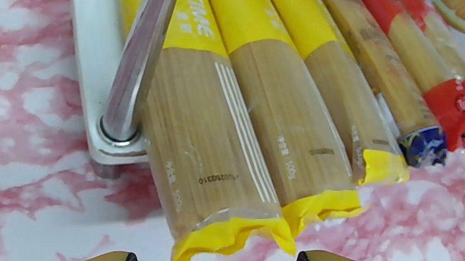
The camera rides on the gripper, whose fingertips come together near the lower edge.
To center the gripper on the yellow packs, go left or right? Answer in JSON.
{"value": "right"}
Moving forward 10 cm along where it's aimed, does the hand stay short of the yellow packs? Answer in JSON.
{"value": true}
